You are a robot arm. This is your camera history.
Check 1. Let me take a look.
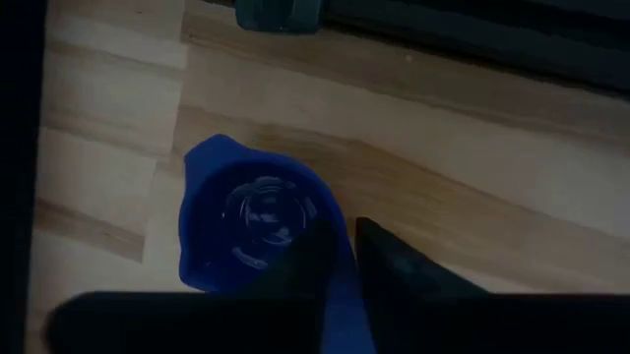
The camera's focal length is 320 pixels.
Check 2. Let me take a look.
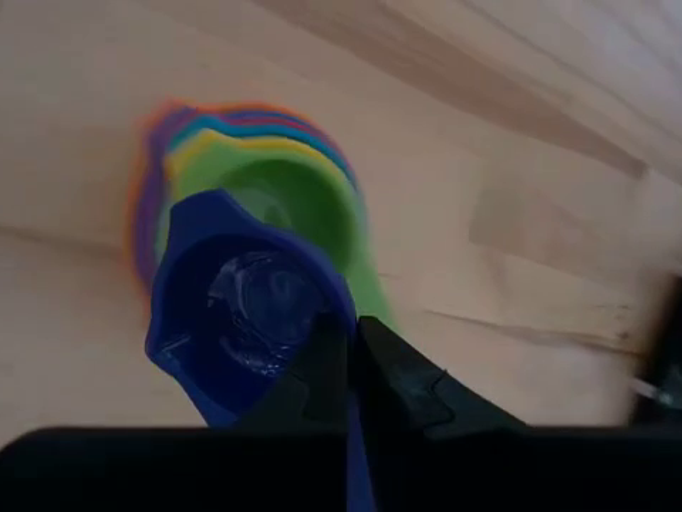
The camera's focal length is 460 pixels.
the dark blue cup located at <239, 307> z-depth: 5 in.
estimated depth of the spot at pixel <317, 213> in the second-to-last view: 4 in.
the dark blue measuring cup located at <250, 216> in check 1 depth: 5 in.
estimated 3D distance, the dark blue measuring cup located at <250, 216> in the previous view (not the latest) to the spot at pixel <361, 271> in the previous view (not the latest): 2 in.
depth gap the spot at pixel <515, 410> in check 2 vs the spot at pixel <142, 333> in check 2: 6 in.
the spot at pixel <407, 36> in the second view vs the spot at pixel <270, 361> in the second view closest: The spot at pixel <270, 361> in the second view.
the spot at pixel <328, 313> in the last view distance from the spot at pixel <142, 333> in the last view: 5 in.
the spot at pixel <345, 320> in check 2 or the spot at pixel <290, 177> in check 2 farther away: The spot at pixel <290, 177> in check 2.
